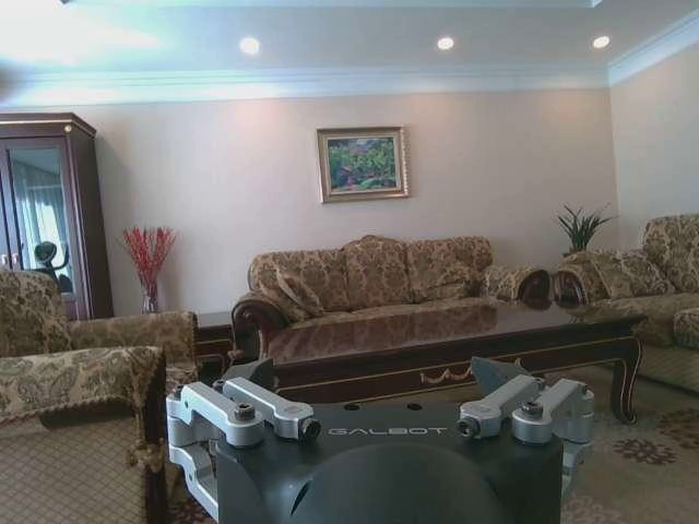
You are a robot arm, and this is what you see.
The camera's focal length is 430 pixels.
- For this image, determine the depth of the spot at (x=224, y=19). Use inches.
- 110.6 in
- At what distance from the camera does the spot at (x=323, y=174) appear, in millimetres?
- 3730 mm
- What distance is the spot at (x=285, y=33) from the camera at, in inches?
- 120.1 in
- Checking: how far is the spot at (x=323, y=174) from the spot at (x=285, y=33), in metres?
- 1.123 m
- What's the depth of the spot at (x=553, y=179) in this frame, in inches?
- 161.9 in
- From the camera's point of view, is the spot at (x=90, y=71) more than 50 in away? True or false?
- true
